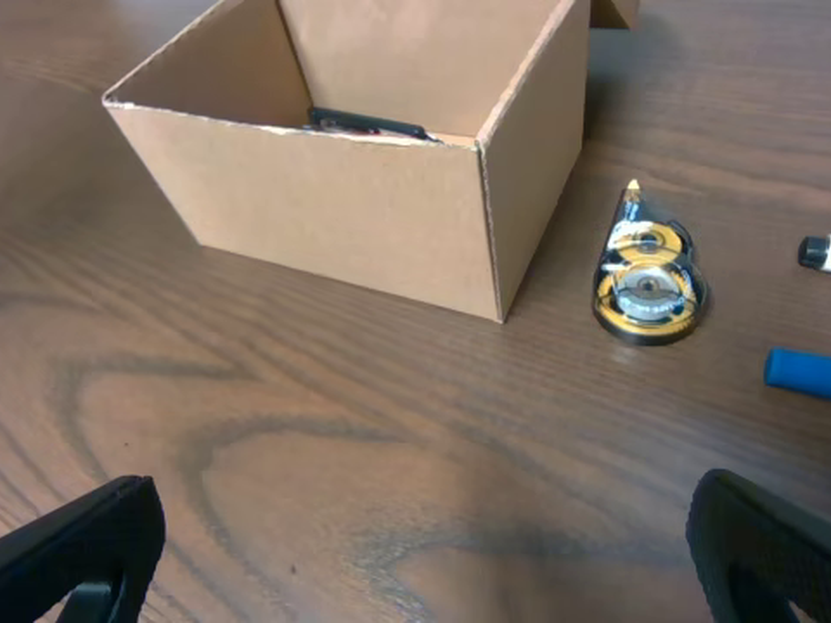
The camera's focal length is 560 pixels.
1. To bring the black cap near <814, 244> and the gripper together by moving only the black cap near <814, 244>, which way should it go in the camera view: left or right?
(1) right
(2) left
(2)
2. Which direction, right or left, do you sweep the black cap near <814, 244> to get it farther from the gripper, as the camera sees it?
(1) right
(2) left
(1)
